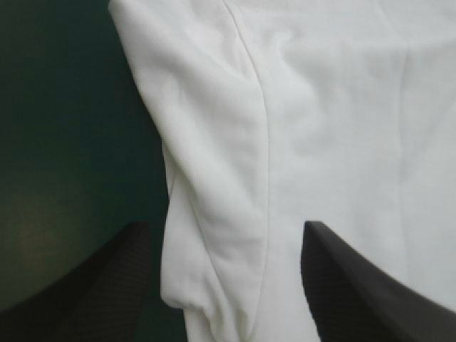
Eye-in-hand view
Operator question: is the white cloth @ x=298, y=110 to the gripper's left in this view? True or false?
Answer: false
Is the white cloth still farther away than 6 centimeters along the line the tool tip is pointing? True or false?
Answer: true
in my own camera frame should I move up or down so I'm pointing straight at the white cloth
Answer: up
